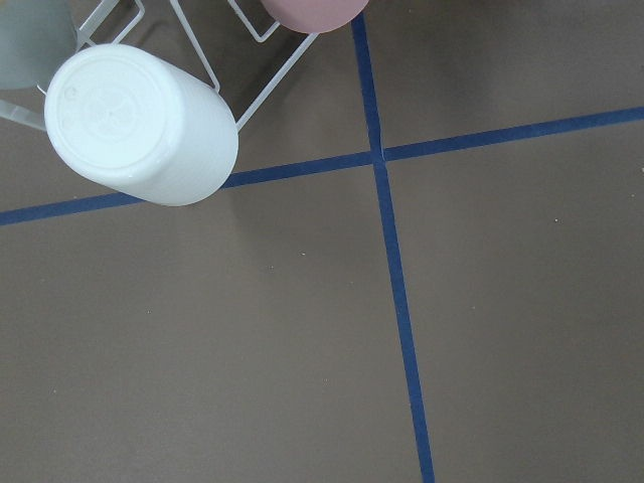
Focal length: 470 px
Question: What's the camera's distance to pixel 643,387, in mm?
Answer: 361 millimetres.

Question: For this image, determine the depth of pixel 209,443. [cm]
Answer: 36.3 centimetres.

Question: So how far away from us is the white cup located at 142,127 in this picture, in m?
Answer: 0.192 metres.

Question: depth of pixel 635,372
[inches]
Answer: 14.2 inches.

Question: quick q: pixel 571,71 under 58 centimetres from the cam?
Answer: Yes.

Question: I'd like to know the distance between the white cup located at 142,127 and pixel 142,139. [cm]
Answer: 0.5 centimetres.

